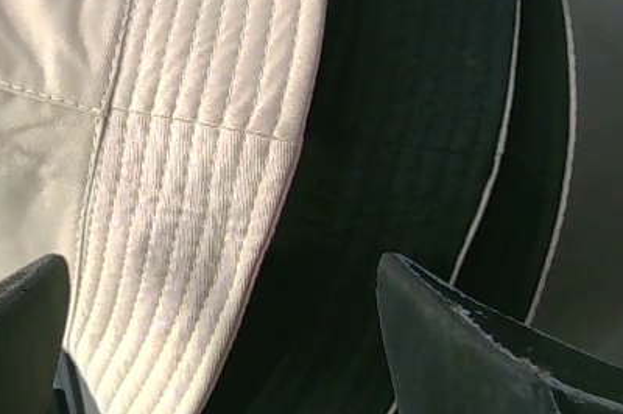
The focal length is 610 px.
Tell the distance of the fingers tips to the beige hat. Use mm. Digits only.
73
